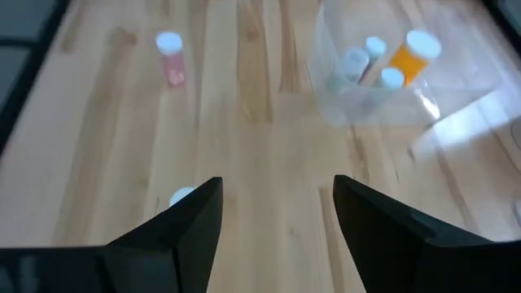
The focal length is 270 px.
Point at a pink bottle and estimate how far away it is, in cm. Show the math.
Pixel: (168, 41)
Endpoints: (162, 60), (183, 58)
Span in pixels = √((183 − 162)² + (60 − 58)²) = 21 px
True span ≈ 2.3 cm
Distance = focal length × true span ÷ span in pixels = 270 × 2.3 ÷ 21 = 29.6 cm
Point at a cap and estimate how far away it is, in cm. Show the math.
Pixel: (391, 76)
Endpoints: (379, 78), (404, 78)
Span in pixels = 404 − 379 = 25 px
True span ≈ 2.8 cm
Distance = focal length × true span ÷ span in pixels = 270 × 2.8 ÷ 25 = 30.2 cm
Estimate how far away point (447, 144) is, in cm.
33.9
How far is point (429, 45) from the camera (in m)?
0.32
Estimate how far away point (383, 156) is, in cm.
31.7
